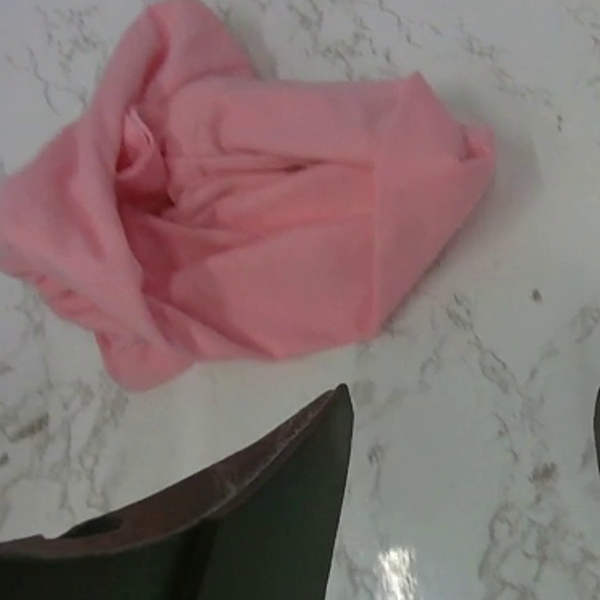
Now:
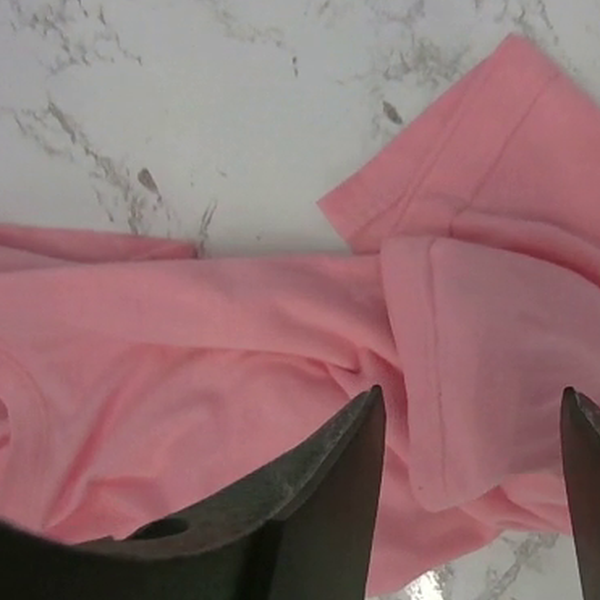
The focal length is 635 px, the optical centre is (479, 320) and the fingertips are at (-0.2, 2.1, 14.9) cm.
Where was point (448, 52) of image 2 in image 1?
out of view
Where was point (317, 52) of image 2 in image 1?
[583, 115]
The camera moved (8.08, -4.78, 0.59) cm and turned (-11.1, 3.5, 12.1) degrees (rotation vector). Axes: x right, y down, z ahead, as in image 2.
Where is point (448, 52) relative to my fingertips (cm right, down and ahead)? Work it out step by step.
Match in image 1: out of view, so can't triangulate
Estimated depth ≈ 28.5 cm
Right of the camera = (x − centre x) × depth ÷ focal length = (448 − 479) × 28.5 ÷ 635 = -1.4 cm
Down from the camera = (y − centre y) × depth ÷ focal length = (52 − 320) × 28.5 ÷ 635 = -12.0 cm
From the fingertips = (right, down, depth) − fingertips = (-1.4, -12.0, 28.5) − (-0.2, 2.1, 14.9) = (-1.2, -14.1, 13.6) cm
Between the fingers? no
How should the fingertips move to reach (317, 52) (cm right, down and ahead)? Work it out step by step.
Match in image 1: (583, 115)
Lens distortion: small
With the camera's turn undone = (583, 115) rotated by (11.1, -3.5, -12.1) degrees = (489, -44)
Disparity in x = 489 − 317 = 172 px
Pixels from centre = 489 − 479 = 10 px
Depth = (focal length × move right − pixels from centre × move ahead) ÷ disparity = (635 × 8.08 − 10 × 0.59) ÷ 172 = (5130.8 − 5.9) ÷ 172 = 5124.9 ÷ 172 = 29.8 cm
Right of the camera = (x − centre x) × depth ÷ focal length = (317 − 479) × 29.8 ÷ 635 = -7.6 cm
Down from the camera = (y − centre y) × depth ÷ focal length = (52 − 320) × 29.8 ÷ 635 = -12.6 cm
From the fingertips = (right, down, depth) − fingertips = (-7.6, -12.6, 29.8) − (-0.2, 2.1, 14.9) = (-7.4, -14.7, 14.9) cm
Between the fingers? no
